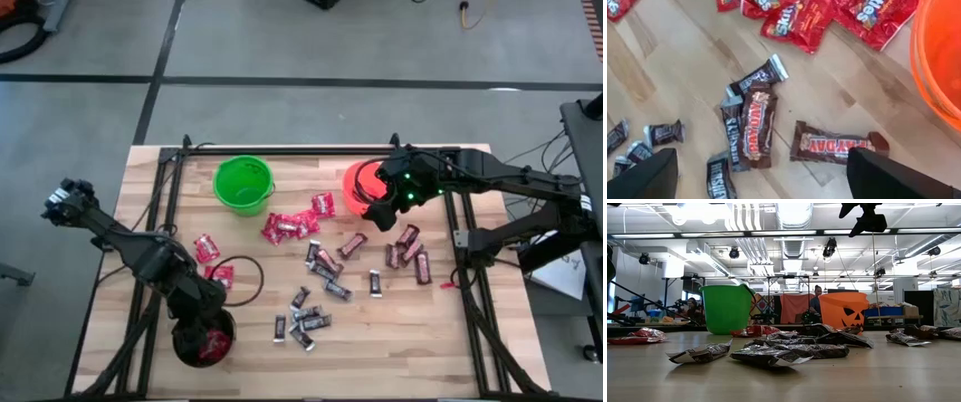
**How deep is the orange round plastic bucket at 943,60 relative to the fingertips, in the gripper's pointing direction? A rough figure will do. Tell me briefly.**
207 millimetres in the pointing direction.

**Exercise: find the lateral displacement from the fingertips to the orange round plastic bucket at 943,60. A rough figure will do. Answer in a sentence.**
It comes to 181 millimetres right.

